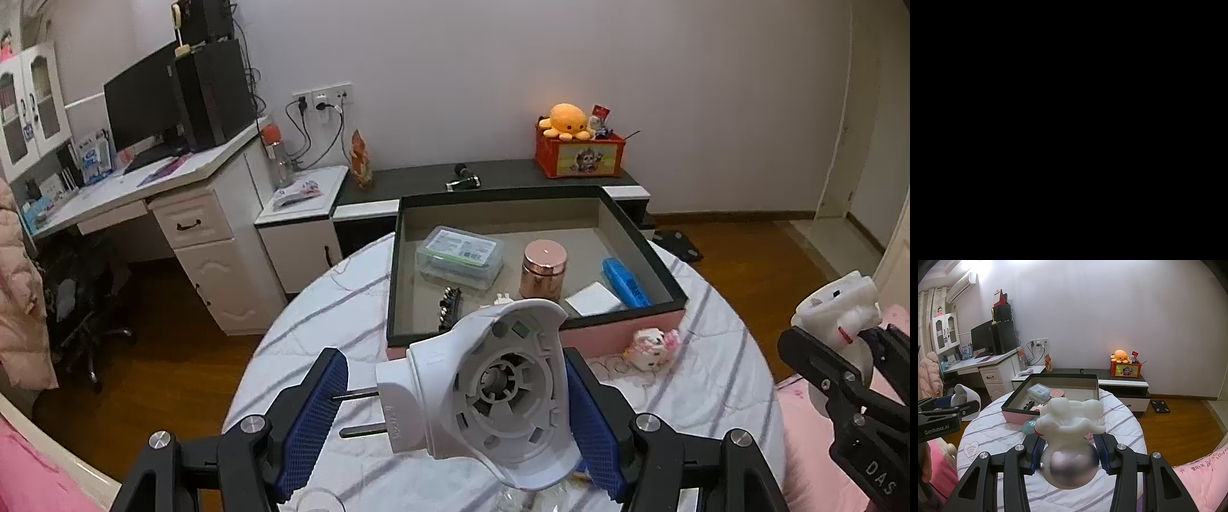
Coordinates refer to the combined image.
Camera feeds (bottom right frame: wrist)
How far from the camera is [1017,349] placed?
1370 mm

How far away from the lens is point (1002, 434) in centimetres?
29.3

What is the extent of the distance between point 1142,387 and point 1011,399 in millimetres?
1157

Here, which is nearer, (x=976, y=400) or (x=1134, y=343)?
(x=976, y=400)

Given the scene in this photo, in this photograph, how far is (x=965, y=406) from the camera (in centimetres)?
12.0

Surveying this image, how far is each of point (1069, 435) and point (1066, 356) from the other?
1444 millimetres

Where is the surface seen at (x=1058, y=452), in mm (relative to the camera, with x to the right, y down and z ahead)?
(-10, 45, 75)

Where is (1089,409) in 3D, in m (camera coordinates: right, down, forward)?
(0.011, 0.016, 0.084)

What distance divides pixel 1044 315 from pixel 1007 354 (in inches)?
23.88

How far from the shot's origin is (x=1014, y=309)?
1.217 meters

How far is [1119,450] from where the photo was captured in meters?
0.070

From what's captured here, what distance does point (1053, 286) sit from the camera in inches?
41.52

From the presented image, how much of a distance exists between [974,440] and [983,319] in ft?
6.198

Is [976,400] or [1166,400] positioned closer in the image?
[976,400]

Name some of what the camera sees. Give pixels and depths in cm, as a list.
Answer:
- silver ball (1071, 468): 6.9 cm

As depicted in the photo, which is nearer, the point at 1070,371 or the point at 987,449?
the point at 987,449

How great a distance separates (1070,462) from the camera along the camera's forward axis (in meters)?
0.071

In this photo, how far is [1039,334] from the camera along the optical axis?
136.8 centimetres
